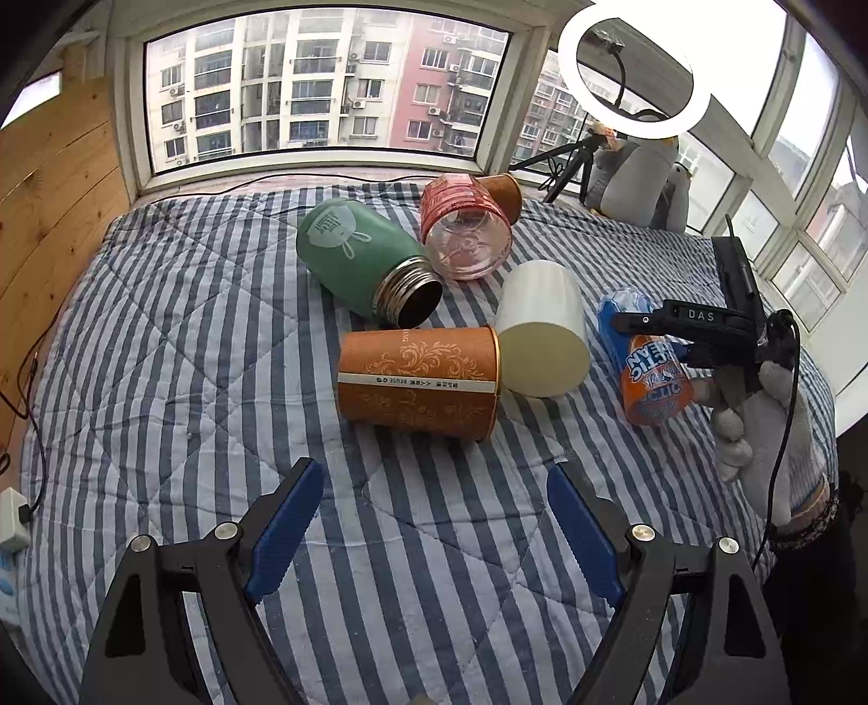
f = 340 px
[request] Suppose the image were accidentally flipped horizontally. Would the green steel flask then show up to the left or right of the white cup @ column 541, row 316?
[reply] right
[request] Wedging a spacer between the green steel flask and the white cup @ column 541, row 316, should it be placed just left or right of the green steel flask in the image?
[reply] right
